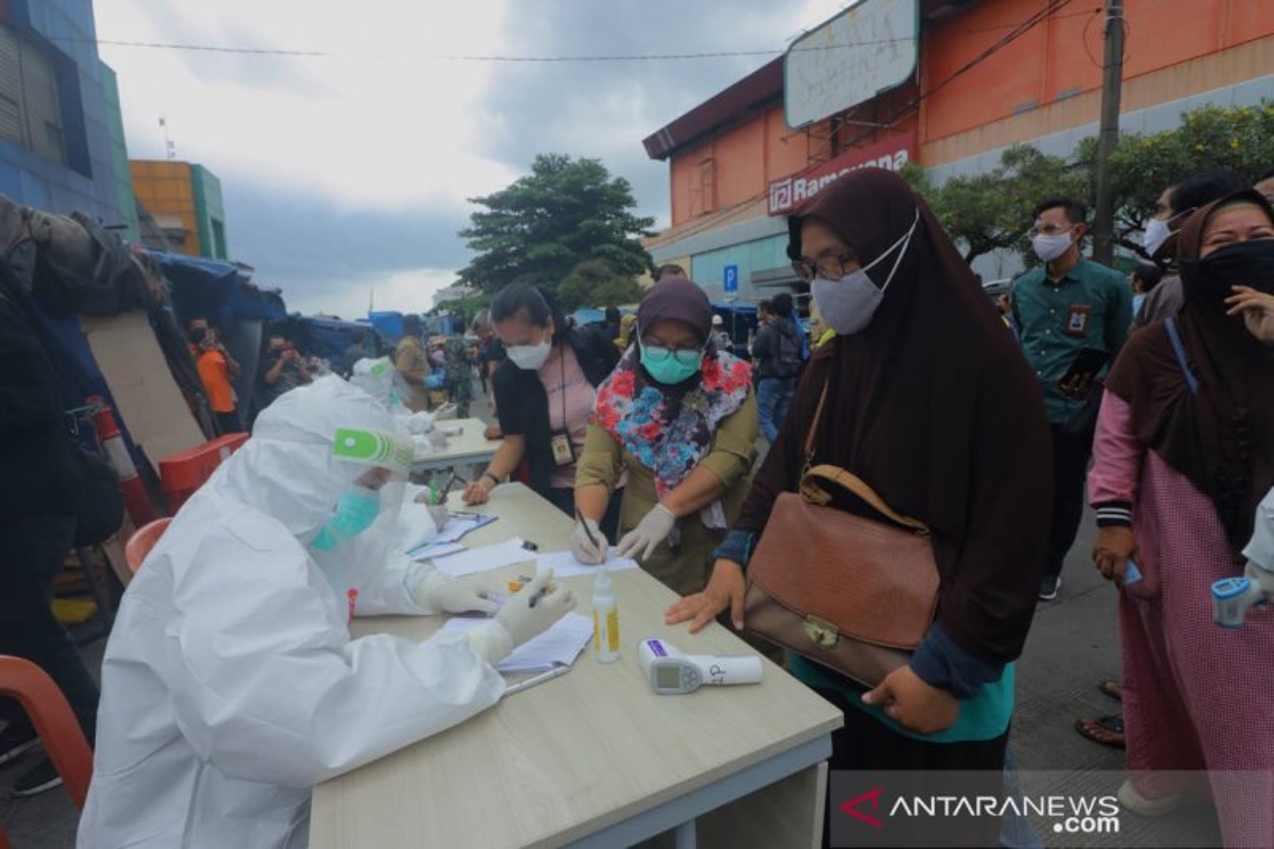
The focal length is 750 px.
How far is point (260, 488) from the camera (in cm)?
103.2
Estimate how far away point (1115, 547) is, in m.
1.358
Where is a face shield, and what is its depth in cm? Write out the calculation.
Position in the image: (365, 486)
Edge pixels: (335, 551), (384, 432)
Size in pixels = sqrt((384 - 335)^2 + (551 - 432)^2) = 129 px
Actual size: about 20.4 cm
Distance = focal length * actual size / size in pixels = 750 * 20.4 / 129 = 118.6 cm
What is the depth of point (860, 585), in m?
0.948
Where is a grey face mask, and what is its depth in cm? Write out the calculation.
Position in the image: (857, 290)
Edge pixels: (825, 322), (919, 211)
Size in pixels = sqrt((919 - 825)^2 + (322 - 211)^2) = 145 px
Actual size: about 19.4 cm
Distance = focal length * actual size / size in pixels = 750 * 19.4 / 145 = 100.3 cm
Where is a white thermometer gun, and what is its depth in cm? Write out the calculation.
Position in the image: (693, 668)
Edge pixels: (642, 665), (760, 672)
Size in pixels = sqrt((760 - 642)^2 + (672 - 665)^2) = 118 px
Actual size: about 16.4 cm
Distance = focal length * actual size / size in pixels = 750 * 16.4 / 118 = 104.2 cm
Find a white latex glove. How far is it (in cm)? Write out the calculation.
Position in the image: (521, 618)
Edge pixels: (476, 652), (564, 586)
Size in pixels = sqrt((564 - 476)^2 + (652 - 586)^2) = 110 px
Actual size: about 16.5 cm
Distance = focal length * actual size / size in pixels = 750 * 16.5 / 110 = 112.5 cm
